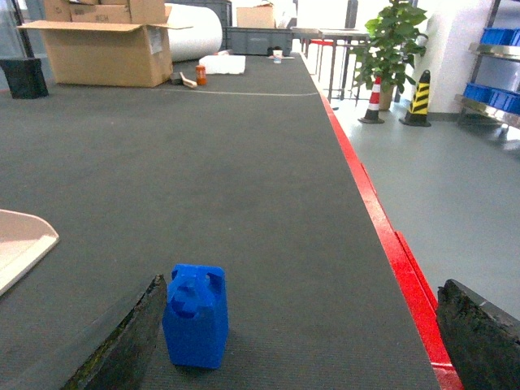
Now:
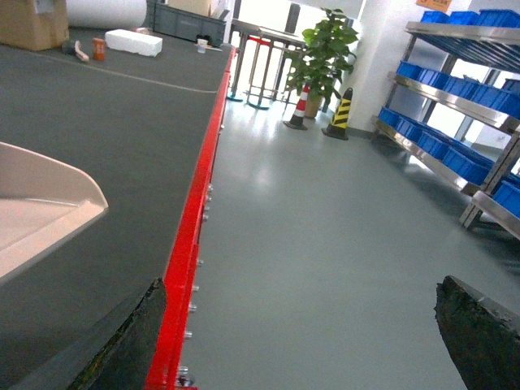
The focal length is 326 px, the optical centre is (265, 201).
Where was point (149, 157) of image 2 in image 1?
[294, 157]
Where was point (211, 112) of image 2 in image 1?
[324, 111]
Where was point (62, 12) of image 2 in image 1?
[167, 49]
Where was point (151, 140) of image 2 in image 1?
[287, 142]
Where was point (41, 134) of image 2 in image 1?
[197, 150]
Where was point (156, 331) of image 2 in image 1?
on the gripper
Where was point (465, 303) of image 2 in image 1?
on the gripper
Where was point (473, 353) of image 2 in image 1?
on the gripper
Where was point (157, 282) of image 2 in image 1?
on the gripper
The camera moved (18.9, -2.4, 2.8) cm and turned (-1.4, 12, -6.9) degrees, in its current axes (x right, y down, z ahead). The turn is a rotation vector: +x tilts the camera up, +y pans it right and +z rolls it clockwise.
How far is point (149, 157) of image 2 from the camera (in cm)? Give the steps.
In image 1: (294, 157)
Lens distortion: small
Corrected for the turn = (294, 157) rotated by (1.4, -12, 6.9) degrees = (231, 148)
Parallax in x = 231 - 149 = 82 px
Pixels from centre = 231 - 265 = -34 px
Depth = (focal length × move right - pixels from centre × move ahead) / parallax = (326 × 18.9 - (-34) × 2.8) / 82 = (6161.4 - (-95.2)) / 82 = 6256.6 / 82 = 76.3 cm
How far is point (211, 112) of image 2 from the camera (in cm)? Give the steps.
In image 1: (324, 111)
Lens distortion: small
Corrected for the turn = (324, 111) rotated by (1.4, -12, 6.9) degrees = (266, 108)
Parallax in x = 266 - 211 = 55 px
Pixels from centre = 266 - 265 = 1 px
Depth = (focal length × move right - pixels from centre × move ahead) / parallax = (326 × 18.9 - 1 × 2.8) / 55 = (6161.4 - 2.8) / 55 = 6158.6 / 55 = 112.0 cm
